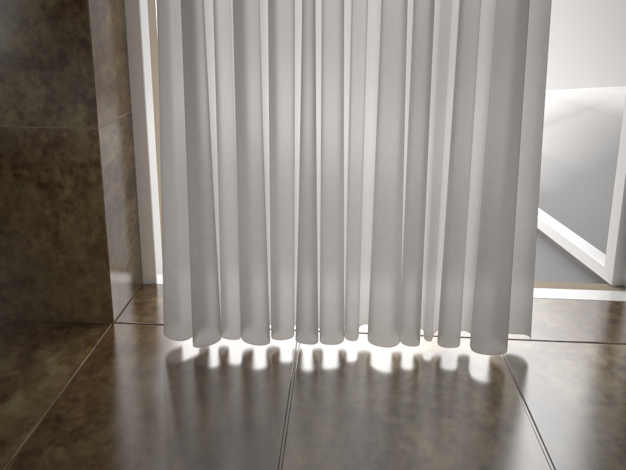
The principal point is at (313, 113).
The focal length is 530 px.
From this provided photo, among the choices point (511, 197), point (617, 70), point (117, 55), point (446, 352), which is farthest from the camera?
point (617, 70)

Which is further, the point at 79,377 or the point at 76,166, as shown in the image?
the point at 76,166

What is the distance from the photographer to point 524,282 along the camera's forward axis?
859 millimetres

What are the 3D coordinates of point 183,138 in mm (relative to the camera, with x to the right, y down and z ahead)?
(-198, 38, 805)

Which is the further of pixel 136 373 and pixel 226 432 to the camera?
pixel 136 373

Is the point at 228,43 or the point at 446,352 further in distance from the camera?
the point at 446,352

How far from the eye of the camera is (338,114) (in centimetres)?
78

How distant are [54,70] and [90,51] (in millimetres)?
71

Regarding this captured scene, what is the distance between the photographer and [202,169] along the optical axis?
0.80 meters

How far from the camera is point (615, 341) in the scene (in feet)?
2.94

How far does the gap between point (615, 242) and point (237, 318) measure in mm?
761

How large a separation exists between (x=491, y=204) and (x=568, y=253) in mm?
638

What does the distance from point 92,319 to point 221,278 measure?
11.1 inches

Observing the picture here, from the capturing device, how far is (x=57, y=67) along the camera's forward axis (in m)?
0.85

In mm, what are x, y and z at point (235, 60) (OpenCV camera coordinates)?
(-114, -77, 775)

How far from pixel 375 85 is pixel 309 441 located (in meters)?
0.50

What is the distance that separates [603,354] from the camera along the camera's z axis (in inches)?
34.0

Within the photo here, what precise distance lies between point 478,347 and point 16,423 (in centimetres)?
67

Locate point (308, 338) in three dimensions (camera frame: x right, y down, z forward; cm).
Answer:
(-1, 36, 84)

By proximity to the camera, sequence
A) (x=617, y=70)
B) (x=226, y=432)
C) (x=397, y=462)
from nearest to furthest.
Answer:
(x=397, y=462)
(x=226, y=432)
(x=617, y=70)

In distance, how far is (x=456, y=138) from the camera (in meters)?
0.78

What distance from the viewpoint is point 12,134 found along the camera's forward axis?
0.88m

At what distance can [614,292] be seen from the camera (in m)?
1.05
